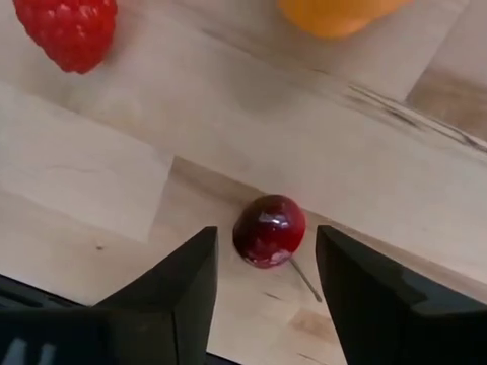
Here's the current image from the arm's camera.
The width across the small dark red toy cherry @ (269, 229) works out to 2.4 centimeters.
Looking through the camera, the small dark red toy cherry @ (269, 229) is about 9.9 centimeters away.
